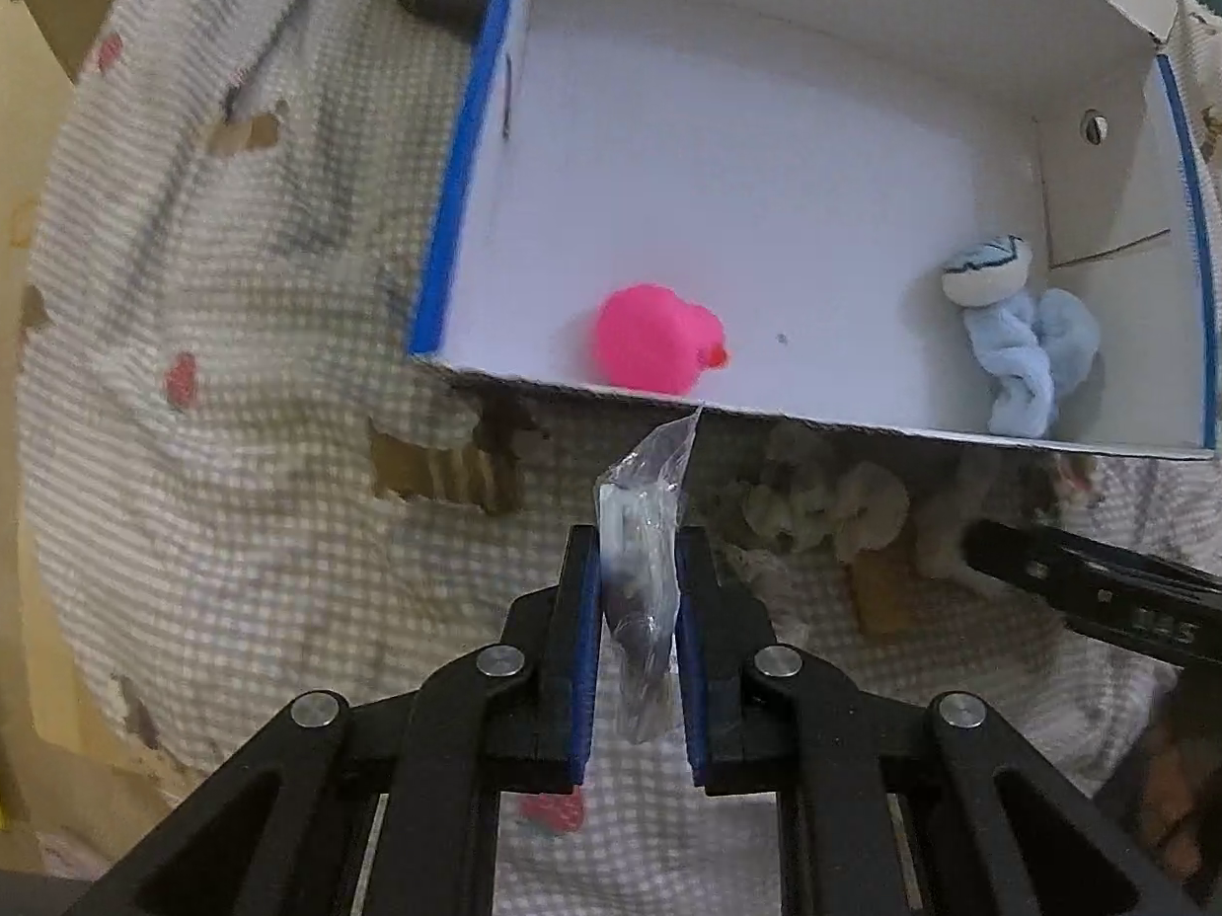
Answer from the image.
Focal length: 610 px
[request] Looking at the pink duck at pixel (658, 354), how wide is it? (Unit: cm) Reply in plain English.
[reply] The span of the pink duck at pixel (658, 354) from edge to edge is 5.5cm.
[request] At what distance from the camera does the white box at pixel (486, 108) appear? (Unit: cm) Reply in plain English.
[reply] Measured from the camera, the white box at pixel (486, 108) is 13.6cm away.
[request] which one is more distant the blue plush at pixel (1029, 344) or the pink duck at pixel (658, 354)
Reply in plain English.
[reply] Ranking the blue plush at pixel (1029, 344) and the pink duck at pixel (658, 354) by depth, the farther comes out as the blue plush.
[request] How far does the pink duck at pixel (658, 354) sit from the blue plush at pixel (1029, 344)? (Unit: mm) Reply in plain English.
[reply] Between the blue plush at pixel (1029, 344) and the pink duck at pixel (658, 354), the distance is 193mm.
